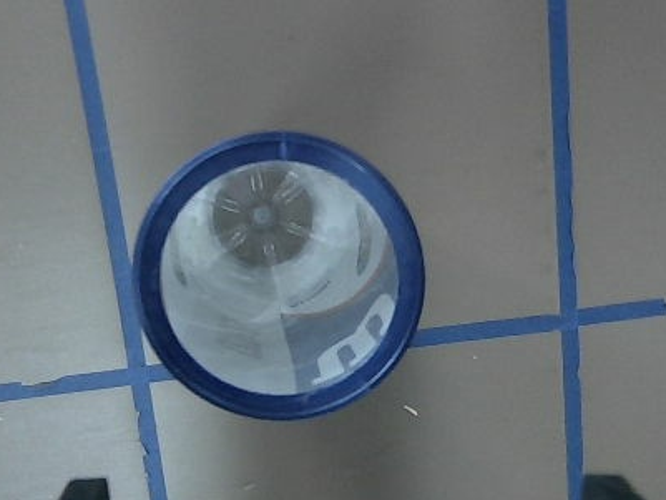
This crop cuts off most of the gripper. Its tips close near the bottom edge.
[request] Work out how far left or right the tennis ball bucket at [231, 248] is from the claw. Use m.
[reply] 0.045 m to the left or so.
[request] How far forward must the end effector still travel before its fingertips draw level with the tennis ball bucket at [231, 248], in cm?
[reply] It's 24.2 cm.
